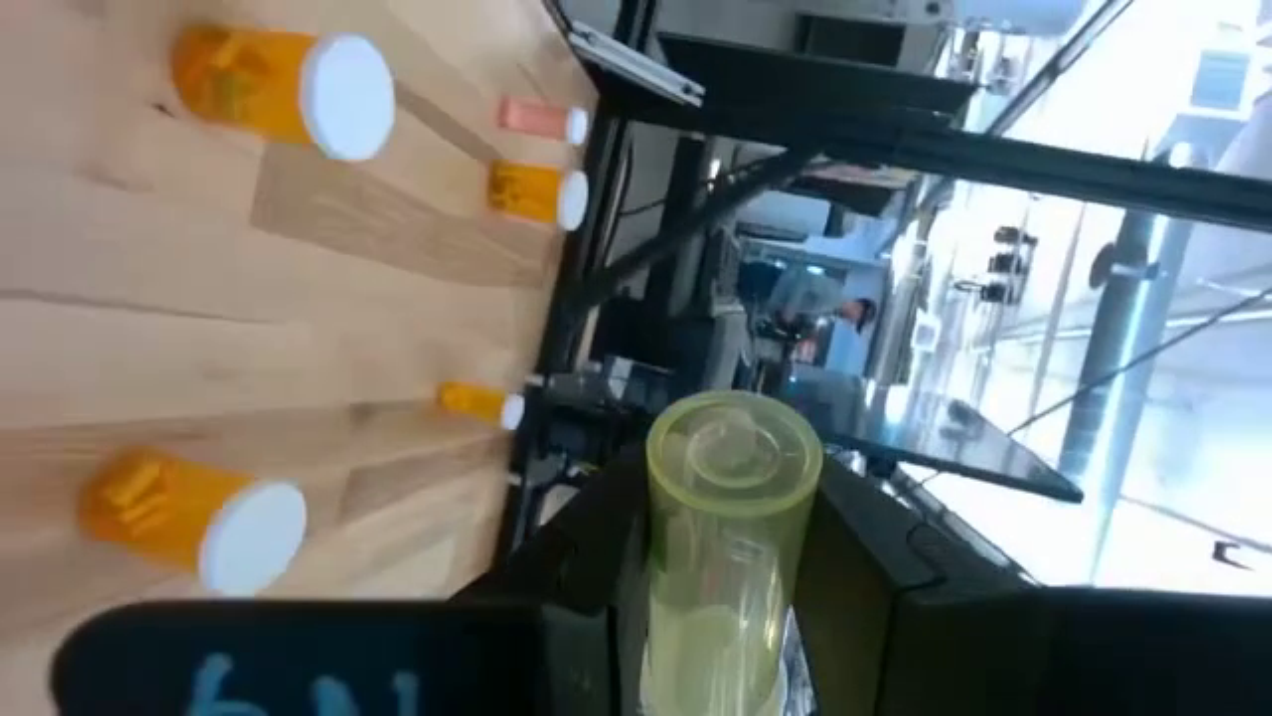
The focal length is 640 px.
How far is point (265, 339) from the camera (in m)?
0.314
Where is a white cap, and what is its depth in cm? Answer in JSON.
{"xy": [346, 78], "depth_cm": 23.5}
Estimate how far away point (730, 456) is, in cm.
8.7
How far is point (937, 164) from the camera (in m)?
0.611
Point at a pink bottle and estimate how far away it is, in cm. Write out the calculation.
Position in the image: (559, 122)
Opposite edges: (498, 114), (587, 127)
Size in the image = sqrt((587 - 498)^2 + (127 - 114)^2) = 90 px
True size ≈ 6.8 cm
Depth = focal length * true size / size in the image = 640 * 6.8 / 90 = 48.4 cm
